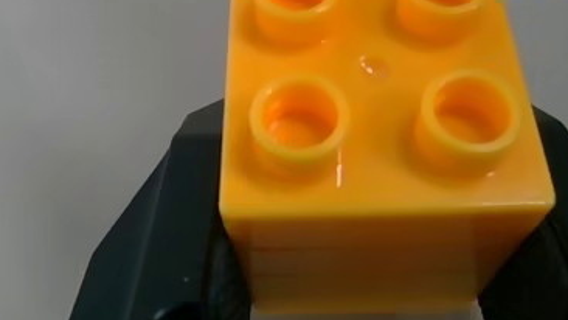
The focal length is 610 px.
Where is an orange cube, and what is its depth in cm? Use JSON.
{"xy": [384, 170], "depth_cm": 6.5}
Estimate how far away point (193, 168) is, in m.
0.073
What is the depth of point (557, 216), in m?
0.066
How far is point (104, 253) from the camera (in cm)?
6.3
